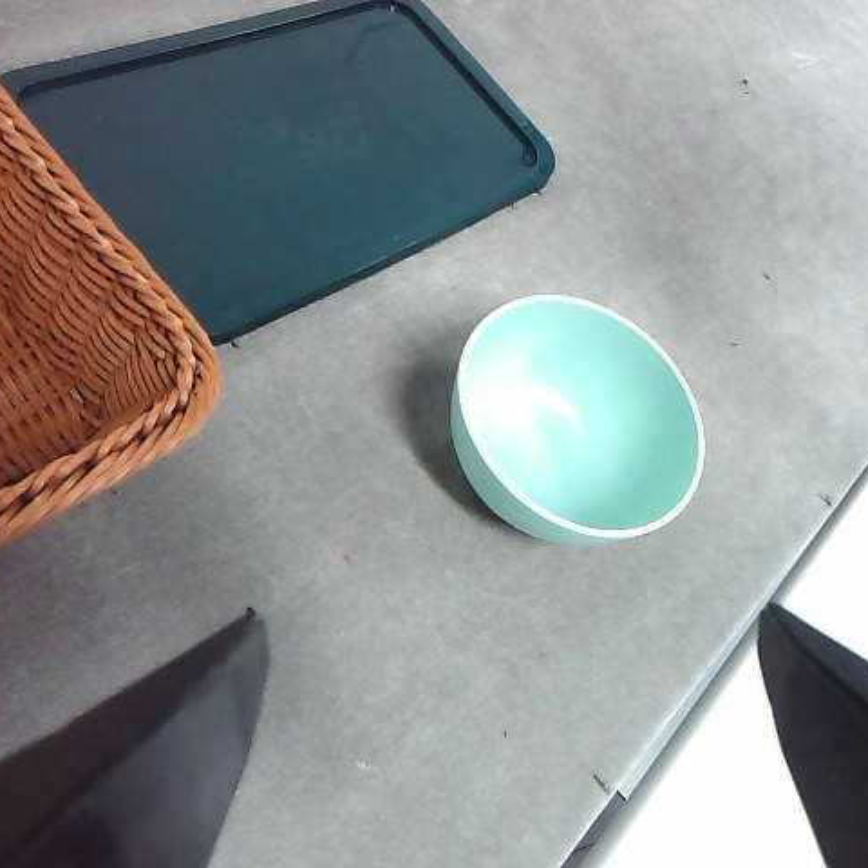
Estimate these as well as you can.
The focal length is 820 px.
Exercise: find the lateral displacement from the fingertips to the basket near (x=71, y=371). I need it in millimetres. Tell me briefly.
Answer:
For the basket: 174 millimetres left.
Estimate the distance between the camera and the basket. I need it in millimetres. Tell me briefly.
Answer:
It's roughly 322 millimetres from the lens.
